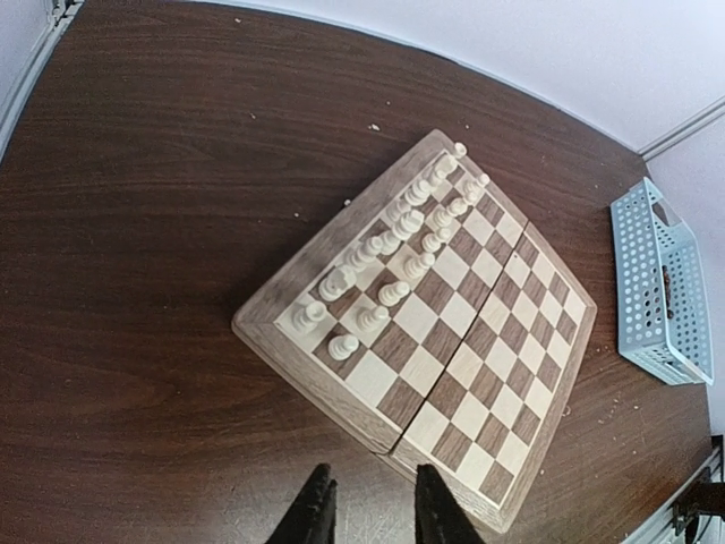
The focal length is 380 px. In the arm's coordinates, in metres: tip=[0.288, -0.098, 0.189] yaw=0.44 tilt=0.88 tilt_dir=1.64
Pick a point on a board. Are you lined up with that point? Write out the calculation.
Board: pixel (457, 385)
Spot straight below the gripper: (273, 444)
Error right in the picture ≈ 0.138 m
Error up in the picture ≈ 0.047 m
Picture right, in the arm's axes = (cos(yaw), sin(yaw)) = (cos(0.44), sin(0.44)) = (0.905, 0.426)
Picture up, in the arm's axes = (-sin(yaw), cos(yaw)) = (-0.426, 0.905)
Move = error right × picture right + error up × picture up = 0.138 × (0.905, 0.426) + 0.047 × (-0.426, 0.905) = (0.105, 0.101) m
Goal = tip + move = (0.288, -0.098) + (0.105, 0.101) = (0.393, 0.003) m
Length of the move = √(0.105² + 0.101²) = 0.146 m
Lined up (within 0.02 m)? 0.146 ≥ 0.02, so no
